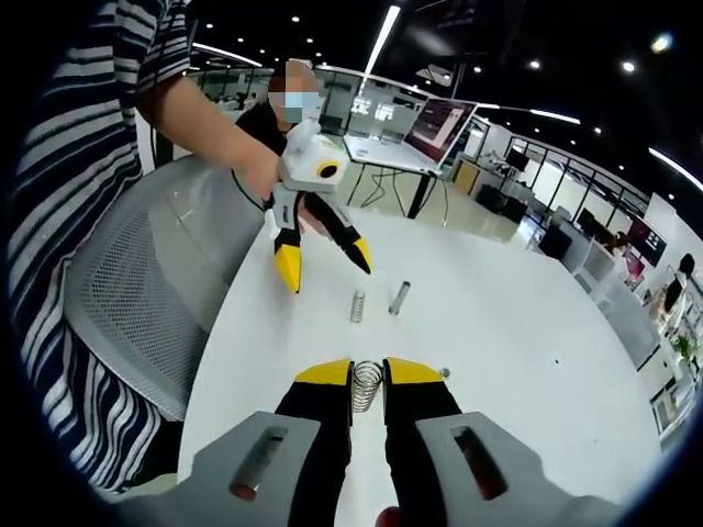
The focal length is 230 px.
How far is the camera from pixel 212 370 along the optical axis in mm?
196

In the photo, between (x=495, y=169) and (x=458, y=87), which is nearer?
(x=458, y=87)

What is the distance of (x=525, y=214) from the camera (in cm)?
426.7

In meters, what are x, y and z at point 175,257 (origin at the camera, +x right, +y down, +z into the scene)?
(-0.243, -0.005, 0.238)

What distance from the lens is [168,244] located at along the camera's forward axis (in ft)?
0.745

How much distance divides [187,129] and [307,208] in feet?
0.677

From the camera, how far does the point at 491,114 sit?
4266 mm

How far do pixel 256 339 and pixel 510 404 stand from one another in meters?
0.352

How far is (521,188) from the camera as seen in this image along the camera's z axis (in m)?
4.102

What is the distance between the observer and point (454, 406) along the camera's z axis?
0.062 m

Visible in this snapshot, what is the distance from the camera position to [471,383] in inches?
10.12

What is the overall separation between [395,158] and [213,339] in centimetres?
61.0

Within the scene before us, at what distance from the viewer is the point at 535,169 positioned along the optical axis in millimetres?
4102

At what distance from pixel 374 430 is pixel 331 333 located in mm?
134

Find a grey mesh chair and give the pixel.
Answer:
[154,295]

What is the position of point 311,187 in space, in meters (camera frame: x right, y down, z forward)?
(-0.059, -0.091, 0.275)

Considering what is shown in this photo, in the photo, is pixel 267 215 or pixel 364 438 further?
pixel 267 215

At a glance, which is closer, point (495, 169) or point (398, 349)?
point (398, 349)
